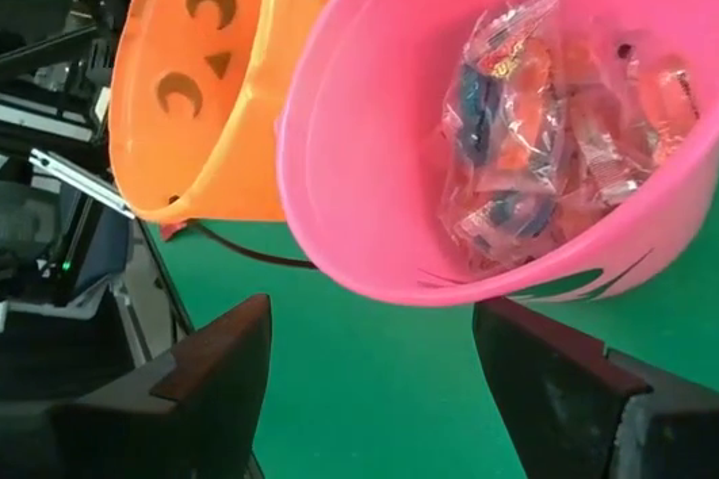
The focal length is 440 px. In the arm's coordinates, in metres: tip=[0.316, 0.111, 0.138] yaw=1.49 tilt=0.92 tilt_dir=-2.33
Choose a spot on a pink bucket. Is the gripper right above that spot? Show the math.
Pink bucket: pixel (364, 156)
Going straight down, the gripper lands at: (576, 311)
Gap right in the image ≈ -0.040 m
Gap up in the image ≈ 0.061 m
Image right, in the arm's axes = (cos(yaw), sin(yaw)) = (cos(1.49), sin(1.49)) = (0.081, 0.997)
Image up, in the arm's axes = (-sin(yaw), cos(yaw)) = (-0.997, 0.081)
Move = gap right · image right + gap up · image up = -0.040 · (0.081, 0.997) + 0.061 · (-0.997, 0.081) = (-0.064, -0.035) m
New position = tip + move = (0.316, 0.111) + (-0.064, -0.035) = (0.252, 0.076) m
Distance to move = √((-0.064)² + (-0.035)²) = 0.073 m
Lined up (within 0.02 m)? 0.073 ≥ 0.02, so no
